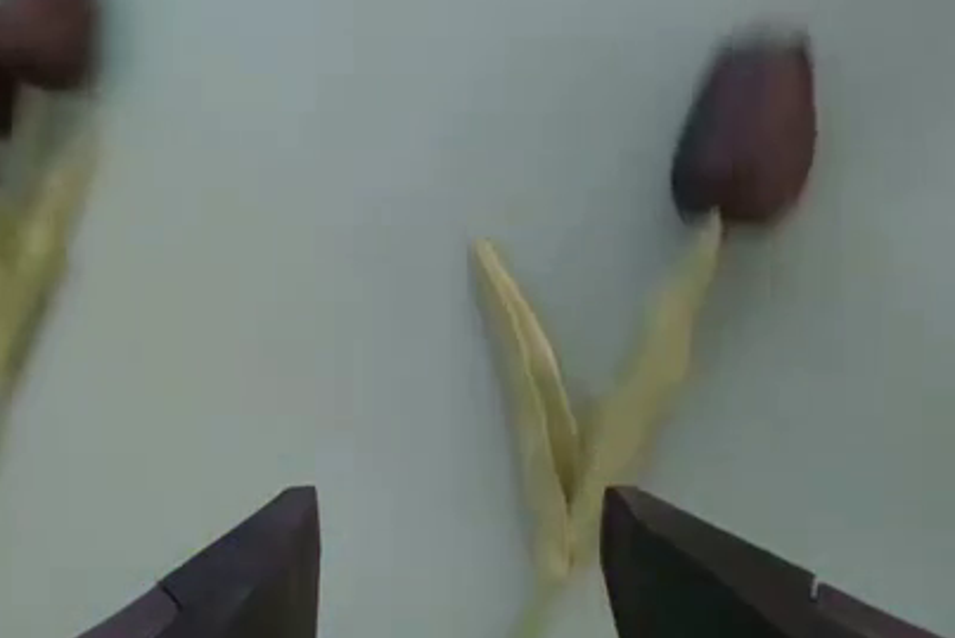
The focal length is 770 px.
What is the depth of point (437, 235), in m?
0.238
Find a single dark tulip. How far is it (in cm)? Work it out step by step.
Position in the image: (742, 124)
Opposite edges: (744, 36), (744, 221)
Size in pixels = 221 - 36 = 185 px
Real size: about 4.4 cm
Depth = focal length * real size / size in pixels = 770 * 4.4 / 185 = 18.3 cm
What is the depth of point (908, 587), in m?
0.204
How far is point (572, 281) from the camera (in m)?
0.226
